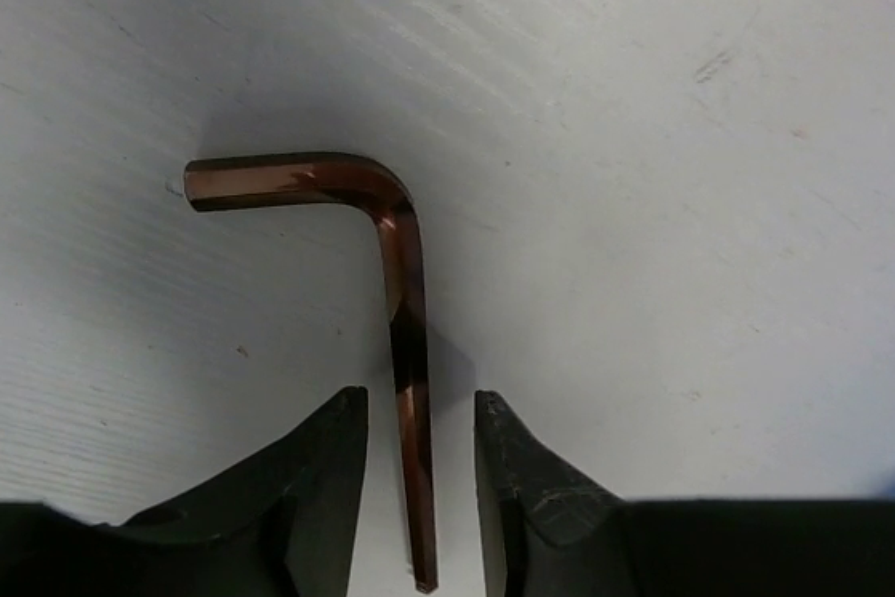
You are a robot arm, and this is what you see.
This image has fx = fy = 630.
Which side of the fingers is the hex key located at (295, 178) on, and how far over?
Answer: Something like 2.0 cm to the left.
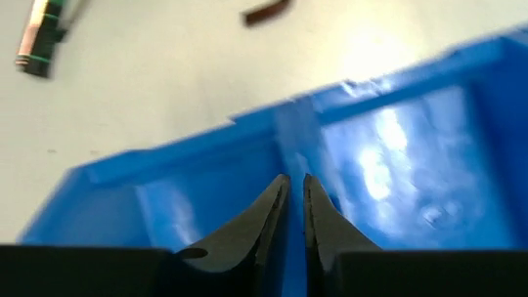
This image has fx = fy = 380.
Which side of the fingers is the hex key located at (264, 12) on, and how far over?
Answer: Something like 3.3 cm to the left.
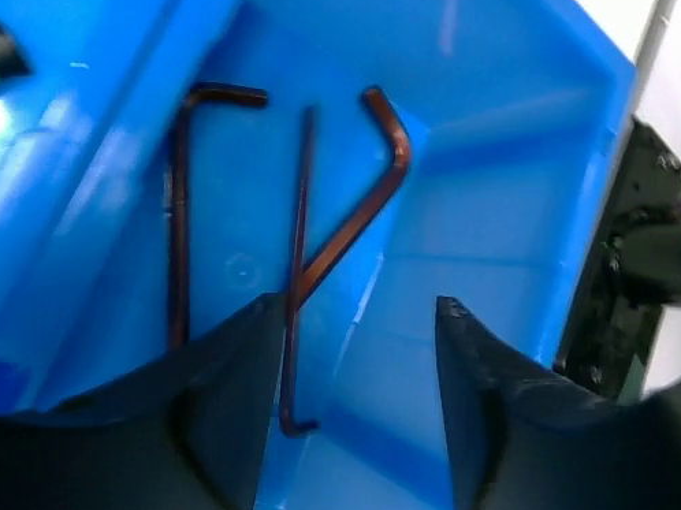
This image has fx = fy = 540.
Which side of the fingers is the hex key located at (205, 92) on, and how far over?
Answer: Something like 6.6 cm to the left.
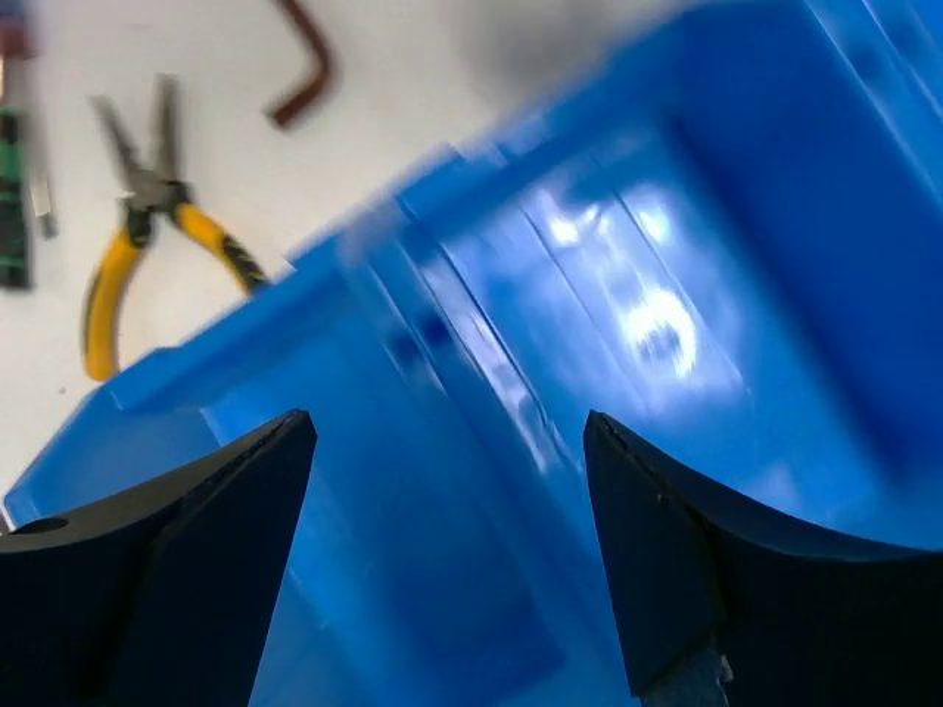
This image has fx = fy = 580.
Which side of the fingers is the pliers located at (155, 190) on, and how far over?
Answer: Something like 15.9 cm to the left.
